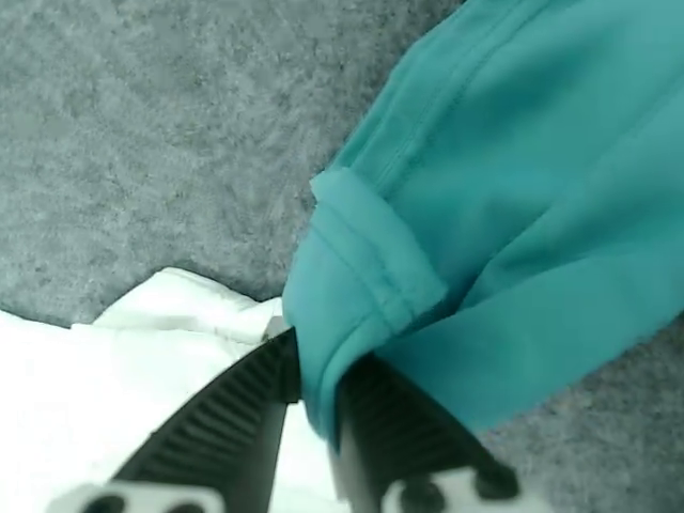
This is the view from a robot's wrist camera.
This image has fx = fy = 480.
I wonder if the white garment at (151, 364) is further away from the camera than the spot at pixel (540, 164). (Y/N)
Y.
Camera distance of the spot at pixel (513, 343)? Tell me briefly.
13.3 cm or so.
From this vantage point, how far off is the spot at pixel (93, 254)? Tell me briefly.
Close to 19.5 cm.
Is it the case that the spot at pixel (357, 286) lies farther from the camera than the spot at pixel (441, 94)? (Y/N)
N.
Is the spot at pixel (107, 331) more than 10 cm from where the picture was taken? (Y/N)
Y.
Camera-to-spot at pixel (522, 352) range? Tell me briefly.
Around 13.3 cm.
